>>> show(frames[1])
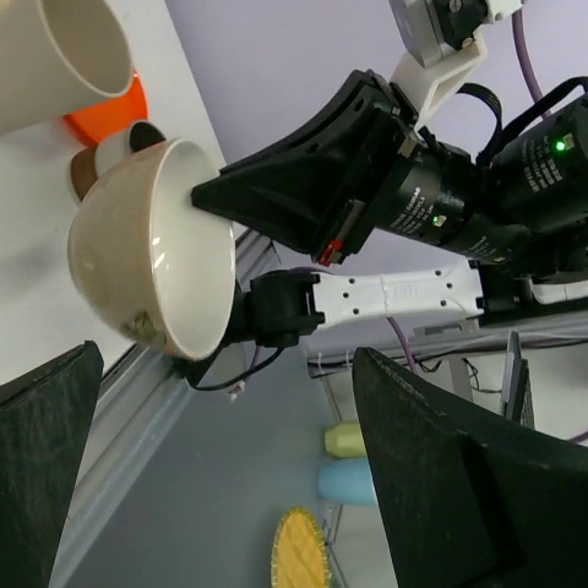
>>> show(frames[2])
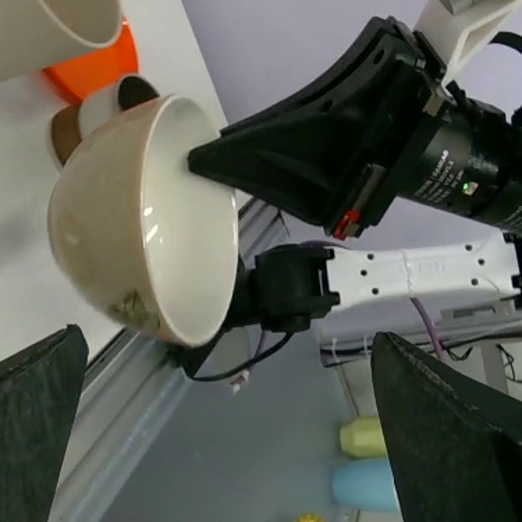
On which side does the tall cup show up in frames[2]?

Left

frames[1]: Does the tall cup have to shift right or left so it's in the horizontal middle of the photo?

Right

